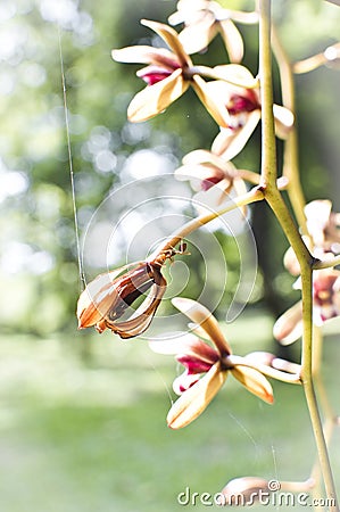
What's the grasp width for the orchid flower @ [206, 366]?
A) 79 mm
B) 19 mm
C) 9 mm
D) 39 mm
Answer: D
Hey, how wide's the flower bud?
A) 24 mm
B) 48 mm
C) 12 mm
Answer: A
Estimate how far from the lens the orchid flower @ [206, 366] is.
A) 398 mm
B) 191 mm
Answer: A
